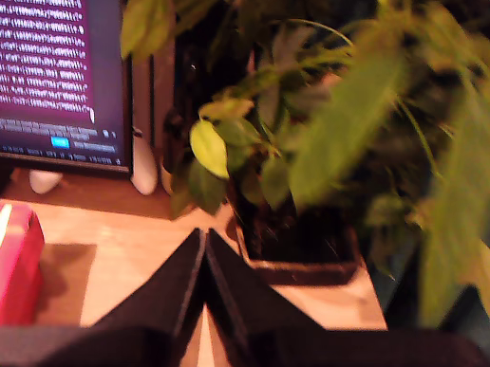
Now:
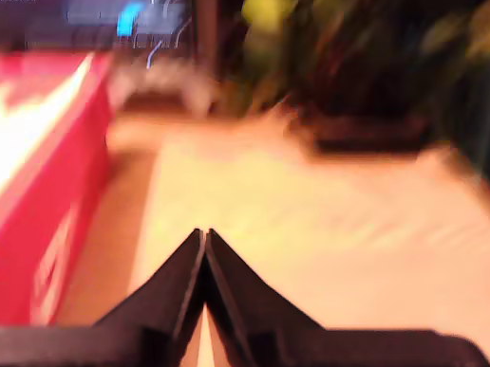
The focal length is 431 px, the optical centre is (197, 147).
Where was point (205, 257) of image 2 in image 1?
on the gripper
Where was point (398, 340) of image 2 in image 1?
on the gripper
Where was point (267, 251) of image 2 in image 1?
out of view
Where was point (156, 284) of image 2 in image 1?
on the gripper
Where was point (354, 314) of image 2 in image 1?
out of view
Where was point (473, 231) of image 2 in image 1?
out of view
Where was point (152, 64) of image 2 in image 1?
hidden
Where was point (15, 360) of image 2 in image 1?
on the gripper
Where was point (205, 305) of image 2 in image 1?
on the gripper
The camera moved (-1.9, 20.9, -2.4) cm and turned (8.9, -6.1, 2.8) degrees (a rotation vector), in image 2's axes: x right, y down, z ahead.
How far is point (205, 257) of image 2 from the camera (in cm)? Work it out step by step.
Match in image 1: it moves with the camera, so can't triangulate
Depth ≈ 11.0 cm
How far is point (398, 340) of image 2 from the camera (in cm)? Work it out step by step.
Match in image 1: it moves with the camera, so can't triangulate
Depth ≈ 5.5 cm
